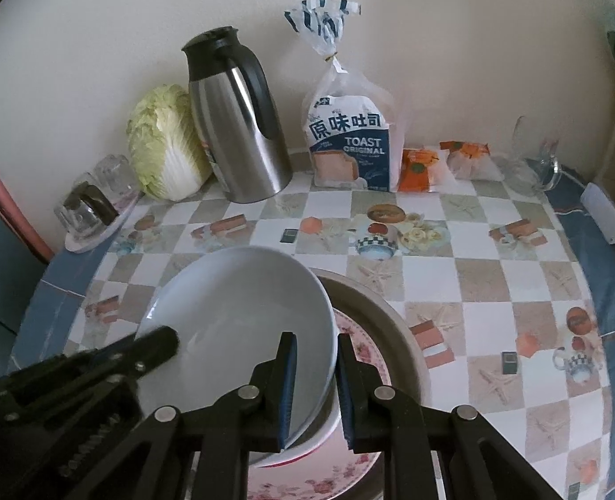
What is the distance between the camera and the surface at (114, 353)? A rough figure will do. Write numbers in words.
ten centimetres
Is the surface at (270, 271) more in the foreground than the surface at (200, 161)? Return a boolean.
true
Check: the surface at (253, 68) nearer than 50 centimetres to camera? Return a boolean.
true
Determine whether the surface at (282, 101) is located at a distance greater than 90 centimetres from the camera. Return a boolean.
false
How far is it from the surface at (399, 173) over to the surface at (282, 101)? A rough figure will do. Write numbers in words.
twenty-five centimetres
Where along the depth axis is the surface at (399, 173), counting from the camera? A rough figure will do. Write numbers in words.
thirty-seven centimetres
